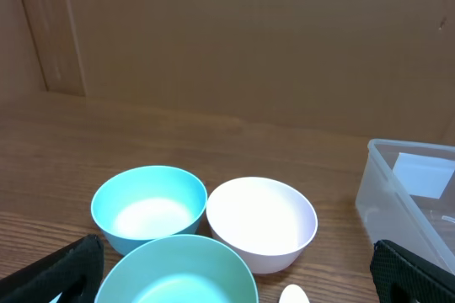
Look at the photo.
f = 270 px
The up/down offset of the blue bowl seen at <184, 268> from the tool axis, in the gripper's own frame, is 14 cm down.
The left/right displacement of the blue bowl seen at <184, 268> relative to the tool tip is 5 cm left.
The forward offset of the blue bowl seen at <184, 268> from the gripper's fingertips along the tool axis is 11 cm.
The left/right displacement of the container seen at <433, 199> relative to the tool tip is 27 cm right.
Looking down the gripper's axis, the fingertips are behind the container seen at <433, 199> by 25 cm.
